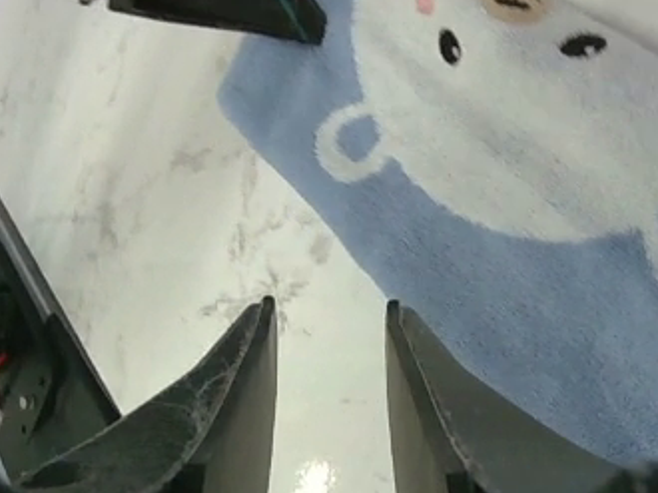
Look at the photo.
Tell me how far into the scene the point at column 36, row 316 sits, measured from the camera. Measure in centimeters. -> It's 55 centimeters away.
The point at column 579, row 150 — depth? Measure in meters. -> Roughly 0.24 meters.
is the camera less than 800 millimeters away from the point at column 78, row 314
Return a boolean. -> true
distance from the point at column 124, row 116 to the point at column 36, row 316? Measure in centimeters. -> roughly 16 centimeters
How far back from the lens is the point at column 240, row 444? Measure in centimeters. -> The point at column 240, row 444 sits about 10 centimeters away.
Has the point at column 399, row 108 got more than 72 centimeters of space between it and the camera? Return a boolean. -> false
